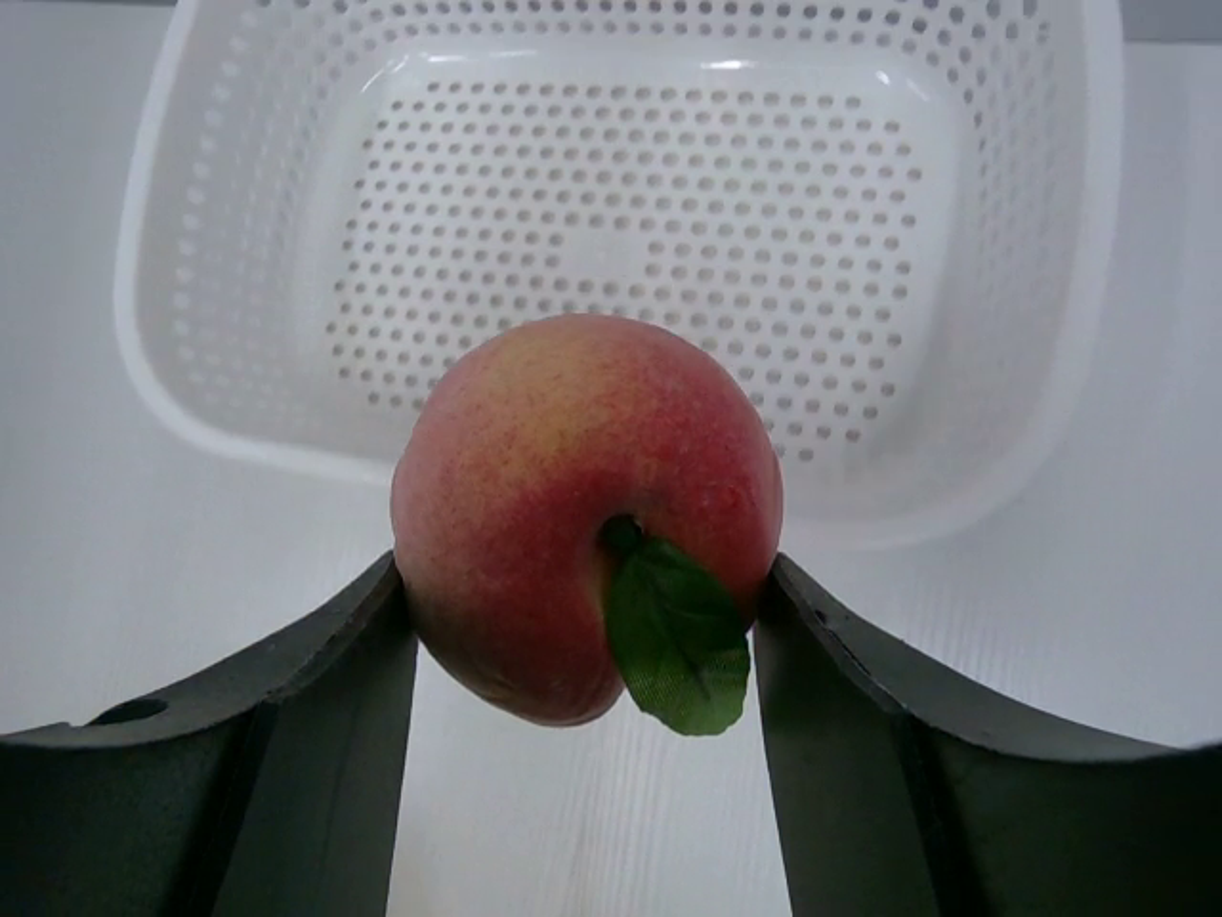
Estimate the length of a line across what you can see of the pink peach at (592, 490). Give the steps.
Real size ≈ 6.5 cm
Opposite edges: (416, 623), (734, 385)
Size in pixels = √((734 - 416)² + (623 - 385)²) = 397 px
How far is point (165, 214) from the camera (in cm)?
30.5
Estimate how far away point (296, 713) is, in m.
0.078
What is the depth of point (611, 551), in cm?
11.4
